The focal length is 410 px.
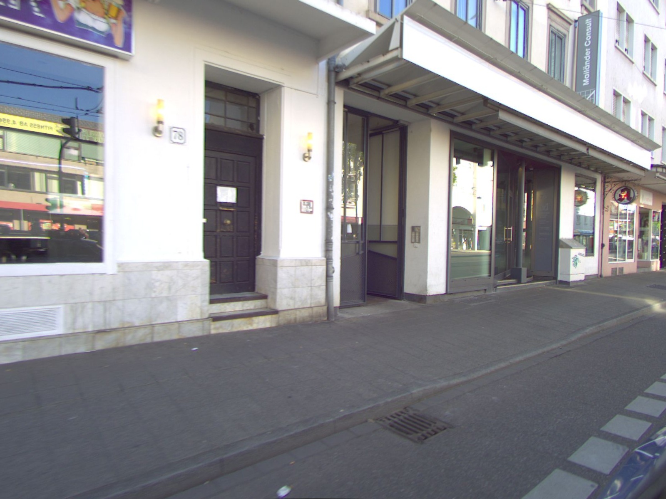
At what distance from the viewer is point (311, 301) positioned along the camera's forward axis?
634cm

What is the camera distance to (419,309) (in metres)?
7.60

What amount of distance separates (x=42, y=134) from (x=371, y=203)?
731 cm

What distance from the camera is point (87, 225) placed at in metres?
4.38

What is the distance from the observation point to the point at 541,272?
1271cm

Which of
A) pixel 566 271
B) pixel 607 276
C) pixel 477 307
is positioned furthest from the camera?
pixel 607 276

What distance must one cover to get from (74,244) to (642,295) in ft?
41.5

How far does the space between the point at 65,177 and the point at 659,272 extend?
2003 centimetres

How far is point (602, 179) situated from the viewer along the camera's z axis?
1457 cm

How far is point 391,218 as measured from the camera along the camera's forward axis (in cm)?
908

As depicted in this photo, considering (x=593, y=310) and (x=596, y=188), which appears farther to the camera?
(x=596, y=188)

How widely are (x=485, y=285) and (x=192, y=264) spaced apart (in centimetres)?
695

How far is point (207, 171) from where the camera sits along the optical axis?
5.80 meters

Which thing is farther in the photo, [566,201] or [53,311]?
[566,201]

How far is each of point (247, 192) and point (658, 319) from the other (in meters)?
8.26

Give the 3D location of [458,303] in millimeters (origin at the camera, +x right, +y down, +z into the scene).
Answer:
(2467, 1030, 8281)

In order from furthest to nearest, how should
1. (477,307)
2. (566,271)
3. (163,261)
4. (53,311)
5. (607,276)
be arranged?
(607,276), (566,271), (477,307), (163,261), (53,311)

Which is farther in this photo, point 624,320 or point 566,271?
point 566,271

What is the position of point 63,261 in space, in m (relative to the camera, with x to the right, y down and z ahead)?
(-2.84, 0.13, 4.24)

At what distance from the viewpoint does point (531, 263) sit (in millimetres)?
13033

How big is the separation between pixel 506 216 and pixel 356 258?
7984 mm

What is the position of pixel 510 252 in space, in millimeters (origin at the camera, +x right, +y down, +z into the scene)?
(5070, 75, 12077)

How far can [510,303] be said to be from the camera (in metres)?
8.51
